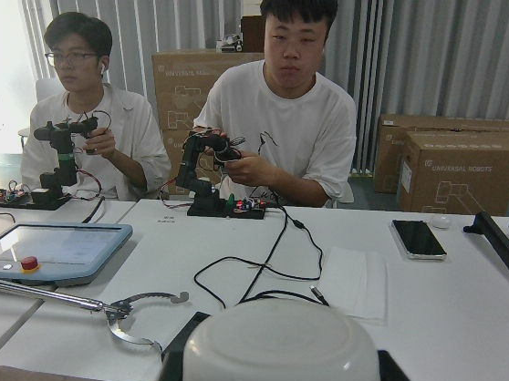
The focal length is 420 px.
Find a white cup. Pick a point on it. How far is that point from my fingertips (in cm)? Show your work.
Where the fingertips would meet: at (276, 371), depth ≈ 16.0 cm
White cup: at (276, 368), depth ≈ 10.9 cm
Forward = object depth - fingertip depth = 10.9 - 16.0 = -5.1 cm
Right of the fingertips ≈ -0.4 cm
Down from the fingertips ≈ -1.9 cm
Distance = sqrt(forward^2 + right^2 + down^2) = sqrt((-5.1)^2 + (-0.4)^2 + (-1.9)^2) = 5.5 cm
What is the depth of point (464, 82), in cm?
301.8
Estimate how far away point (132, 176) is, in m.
1.44
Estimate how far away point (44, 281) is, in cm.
78.4
